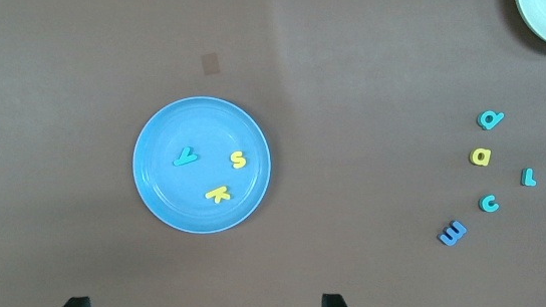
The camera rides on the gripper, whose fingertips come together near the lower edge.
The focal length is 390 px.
Query: how far to strafe and how far to raise or lower to aim at the blue plate at (x=190, y=126)
Result: left 5.3 centimeters / up 6.9 centimeters
Query: Going 20 centimeters along the direction the fingers point: short of the blue plate at (x=190, y=126) still? Yes or no?
Result: yes
